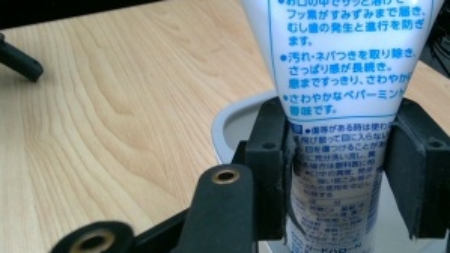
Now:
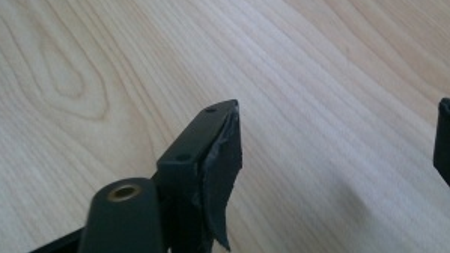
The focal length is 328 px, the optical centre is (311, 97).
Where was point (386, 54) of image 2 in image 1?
out of view
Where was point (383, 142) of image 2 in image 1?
out of view
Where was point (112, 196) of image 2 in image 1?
on the gripper
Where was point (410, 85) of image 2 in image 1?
out of view
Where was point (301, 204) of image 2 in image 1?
out of view
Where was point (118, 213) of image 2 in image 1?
on the gripper
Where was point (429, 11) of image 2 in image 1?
out of view
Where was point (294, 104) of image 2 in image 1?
out of view
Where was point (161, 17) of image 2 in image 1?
out of view
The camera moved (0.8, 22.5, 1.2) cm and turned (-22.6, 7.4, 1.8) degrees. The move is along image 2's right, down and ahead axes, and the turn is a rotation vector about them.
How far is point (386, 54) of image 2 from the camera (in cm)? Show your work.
In image 1: out of view, so can't triangulate
Depth: about 16.4 cm
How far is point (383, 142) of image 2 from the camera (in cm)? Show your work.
In image 1: out of view, so can't triangulate
Depth: about 14.3 cm
